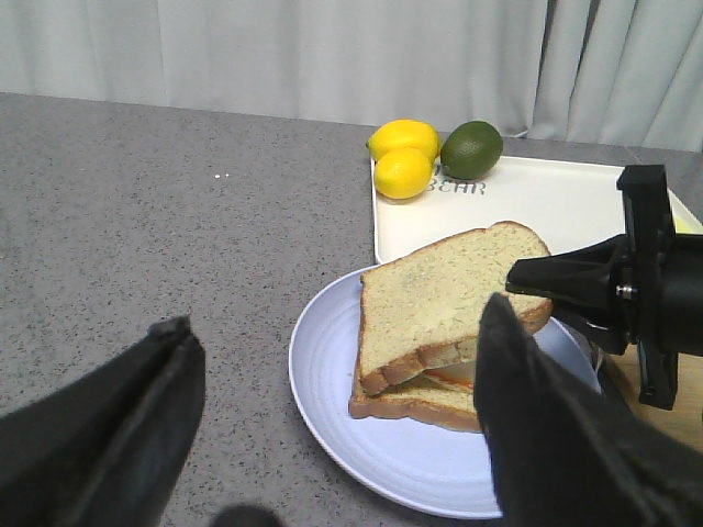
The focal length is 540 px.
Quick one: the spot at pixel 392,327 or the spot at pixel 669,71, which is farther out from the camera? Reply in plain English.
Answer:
Comparing the spot at pixel 392,327 and the spot at pixel 669,71, the more distant object is the spot at pixel 669,71.
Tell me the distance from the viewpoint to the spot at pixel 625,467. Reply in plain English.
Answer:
From the viewpoint of this photo, the spot at pixel 625,467 is 70 millimetres away.
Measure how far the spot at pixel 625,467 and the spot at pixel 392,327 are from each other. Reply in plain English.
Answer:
The vector from the spot at pixel 625,467 to the spot at pixel 392,327 has a length of 312 millimetres.
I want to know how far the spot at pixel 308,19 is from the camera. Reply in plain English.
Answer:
The camera's distance to the spot at pixel 308,19 comes out to 685 millimetres.
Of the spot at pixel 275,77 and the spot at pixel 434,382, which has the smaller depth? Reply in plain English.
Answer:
Of the spot at pixel 275,77 and the spot at pixel 434,382, the one in front from the camera's view is the spot at pixel 434,382.
